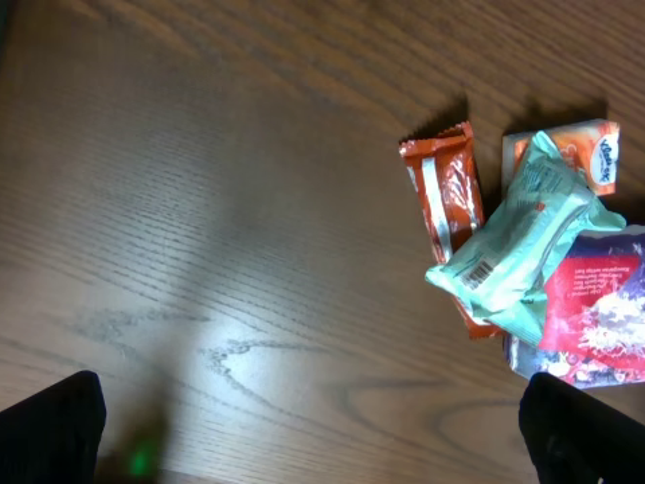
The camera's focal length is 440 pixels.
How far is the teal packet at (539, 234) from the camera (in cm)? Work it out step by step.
Physical size ~ 11.5 cm
Opposite edges: (474, 319), (583, 178)
Apparent size = sqrt((583 - 474)**2 + (319 - 178)**2) = 178 px
Depth = focal length * physical size / apparent size = 440 * 11.5 / 178 = 28.4 cm
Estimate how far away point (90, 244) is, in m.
0.320
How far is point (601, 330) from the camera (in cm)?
31.5
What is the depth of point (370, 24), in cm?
28.5
